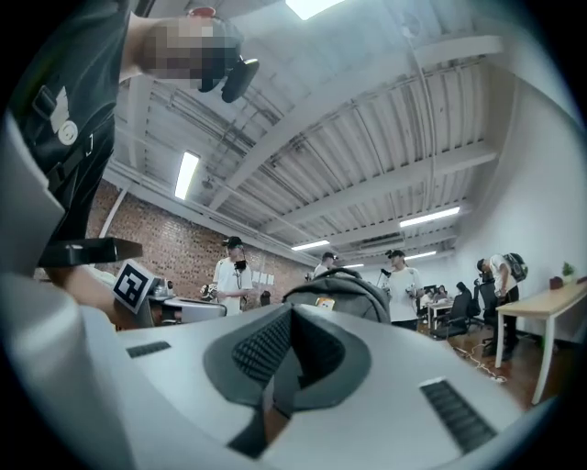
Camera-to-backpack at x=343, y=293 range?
0.30 m

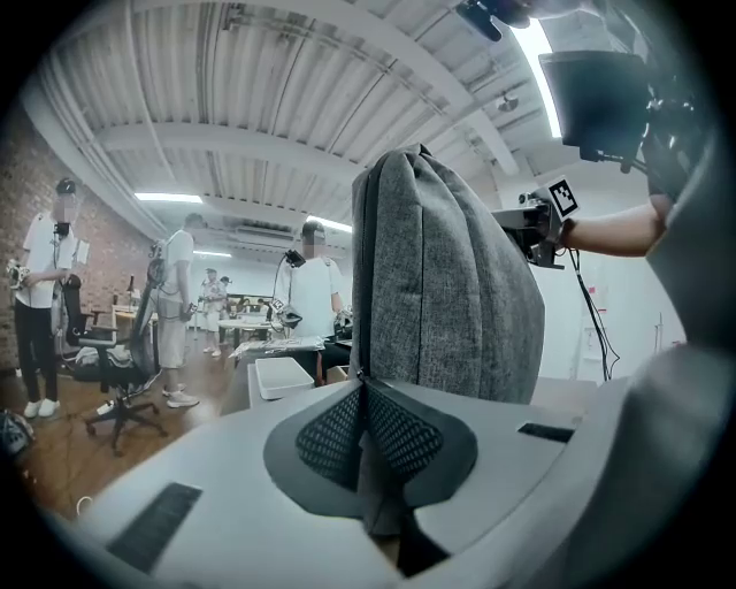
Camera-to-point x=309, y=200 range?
3.04 m

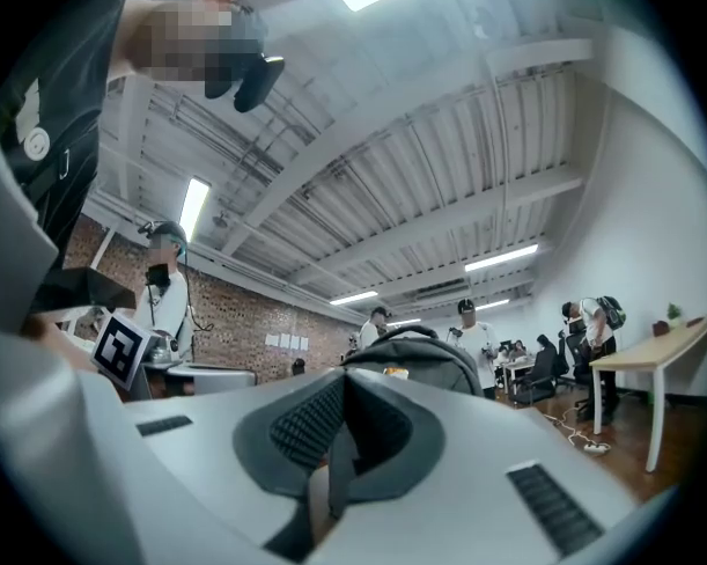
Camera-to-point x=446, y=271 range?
3.56 m

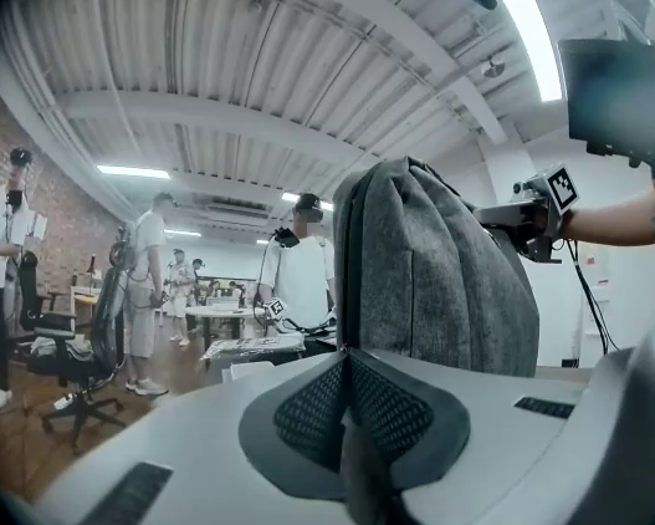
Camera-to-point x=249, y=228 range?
4.84 m

